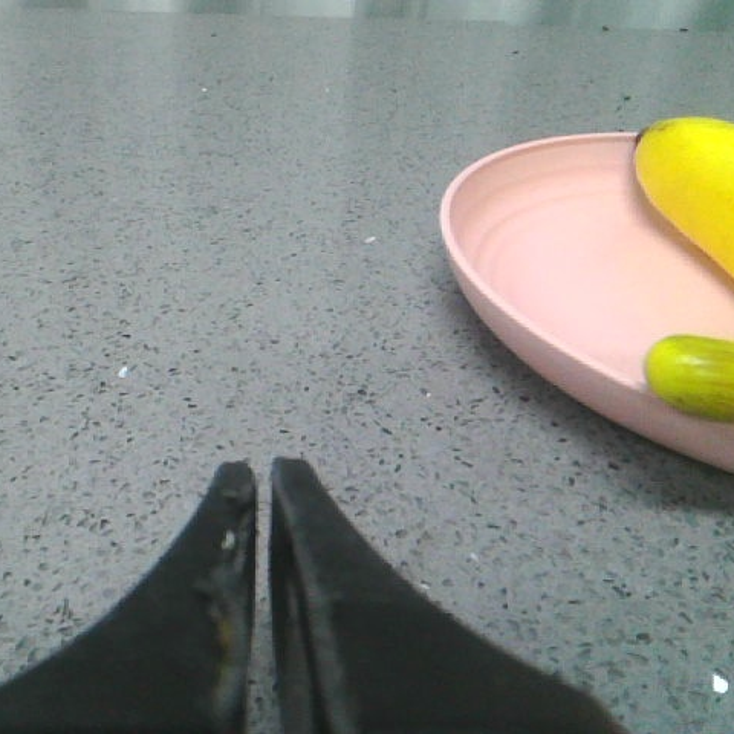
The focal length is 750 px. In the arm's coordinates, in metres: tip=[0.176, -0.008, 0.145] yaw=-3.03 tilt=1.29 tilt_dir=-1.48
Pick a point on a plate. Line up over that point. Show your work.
Plate: pixel (552, 260)
Going straight down, the gripper lands at: (239, 691)
Error right in the image ≈ 0.111 m
Error up in the image ≈ 0.163 m
Image right, in the arm's axes = (cos(yaw), sin(yaw)) = (cos(-3.03), sin(-3.03)) = (-0.994, -0.111)
Image up, in the arm's axes = (-sin(yaw), cos(yaw)) = (0.111, -0.994)
Move = error right × image right + error up × image up = 0.111 × (-0.994, -0.111) + 0.163 × (0.111, -0.994) = (-0.092, -0.174) m
Goal = tip + move = (0.176, -0.008) + (-0.092, -0.174) = (0.084, -0.182) m
Length of the move = √((-0.092)² + (-0.174)²) = 0.197 m
Lined up before the move (within 0.02 m)? 0.197 ≥ 0.02, so no
